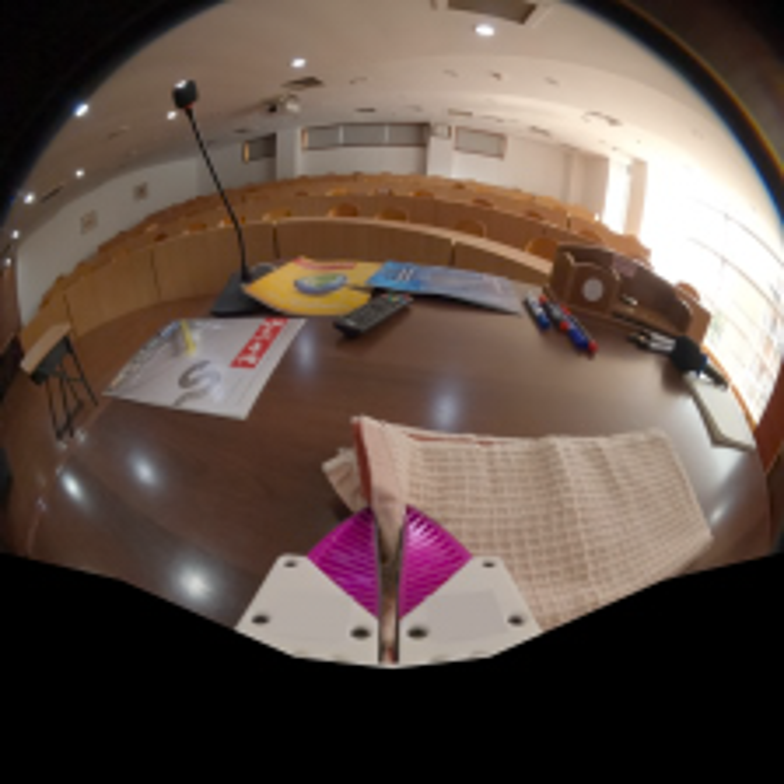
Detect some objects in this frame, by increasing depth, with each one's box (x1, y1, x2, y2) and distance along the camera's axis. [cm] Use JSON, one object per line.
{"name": "white paper poster", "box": [105, 318, 304, 420], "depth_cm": 34.1}
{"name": "black remote control", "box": [332, 294, 413, 336], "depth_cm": 41.0}
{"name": "black gooseneck microphone", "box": [172, 80, 273, 318], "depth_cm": 45.7}
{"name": "yellow paper folder", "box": [245, 256, 382, 315], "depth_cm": 52.9}
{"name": "blue magazine", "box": [364, 262, 522, 315], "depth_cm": 56.4}
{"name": "wooden chair", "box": [525, 234, 556, 262], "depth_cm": 216.4}
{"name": "wooden chair", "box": [455, 217, 486, 238], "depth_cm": 231.5}

